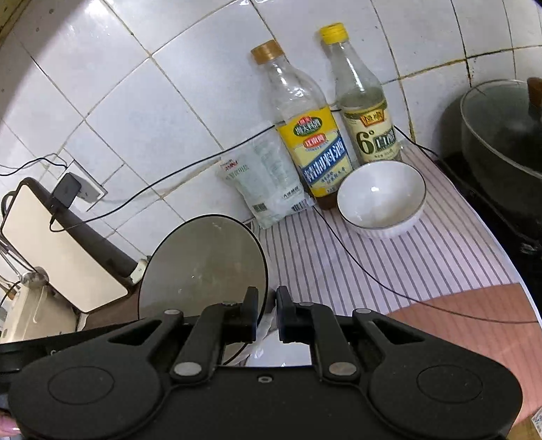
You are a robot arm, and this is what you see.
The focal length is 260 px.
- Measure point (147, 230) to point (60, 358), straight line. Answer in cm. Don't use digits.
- Forty-nine centimetres.
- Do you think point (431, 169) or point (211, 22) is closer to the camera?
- Point (211, 22).
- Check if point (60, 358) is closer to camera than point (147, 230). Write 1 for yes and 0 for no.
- 1
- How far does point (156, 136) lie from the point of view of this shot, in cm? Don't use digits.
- Thirty-six centimetres.
